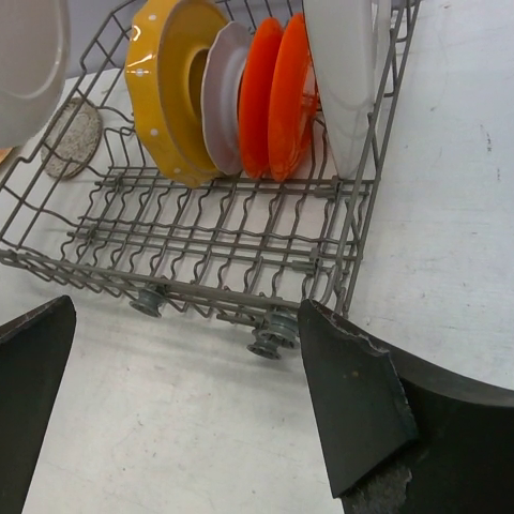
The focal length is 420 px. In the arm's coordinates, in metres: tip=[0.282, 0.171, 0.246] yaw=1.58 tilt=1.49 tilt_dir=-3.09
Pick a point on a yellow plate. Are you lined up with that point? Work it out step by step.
Yellow plate: pixel (175, 31)
Where the gripper would land if lowered straight down: (325, 436)
Offset right in the image ~ -0.044 m
Offset up in the image ~ 0.309 m
Image right, in the arm's axes = (cos(yaw), sin(yaw)) = (cos(1.58), sin(1.58)) = (-0.009, 1.000)
Image up, in the arm's axes = (-sin(yaw), cos(yaw)) = (-1.000, -0.009)
Move = offset right * image right + offset up * image up = -0.044 * (-0.009, 1.000) + 0.309 * (-1.000, -0.009) = (-0.309, -0.047) m
Goal = tip + move = (0.282, 0.171) + (-0.309, -0.047) = (-0.027, 0.124) m
Length of the move = sqrt((-0.309)**2 + (-0.047)**2) = 0.313 m
Lined up (within 0.02 m)? 0.313 >= 0.02, so no
